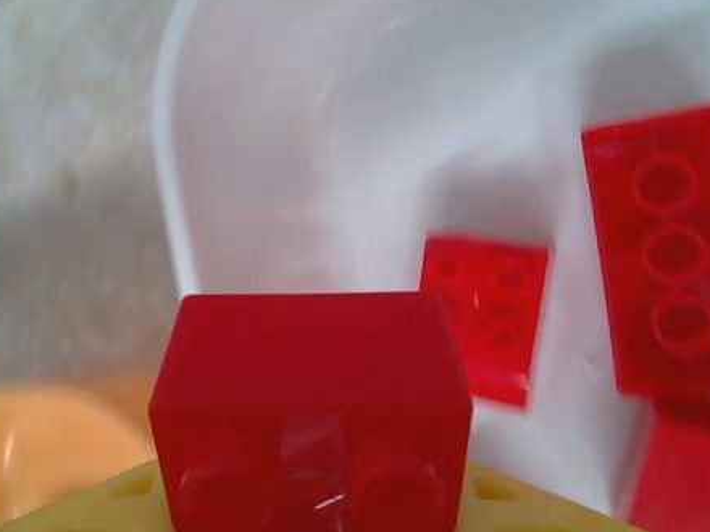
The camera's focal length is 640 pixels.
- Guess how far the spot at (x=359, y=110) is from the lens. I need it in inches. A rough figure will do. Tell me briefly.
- The spot at (x=359, y=110) sits 7 inches from the camera.
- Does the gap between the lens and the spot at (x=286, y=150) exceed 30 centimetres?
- Nope.
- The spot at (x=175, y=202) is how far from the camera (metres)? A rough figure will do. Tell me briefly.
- Seen from the camera, the spot at (x=175, y=202) lies at a depth of 0.15 metres.
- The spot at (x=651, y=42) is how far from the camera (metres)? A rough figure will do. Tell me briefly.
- In camera coordinates, the spot at (x=651, y=42) has a depth of 0.16 metres.
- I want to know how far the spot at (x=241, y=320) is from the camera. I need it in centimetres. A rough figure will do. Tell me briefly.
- The spot at (x=241, y=320) sits 7 centimetres from the camera.
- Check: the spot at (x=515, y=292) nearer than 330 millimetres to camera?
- Yep.
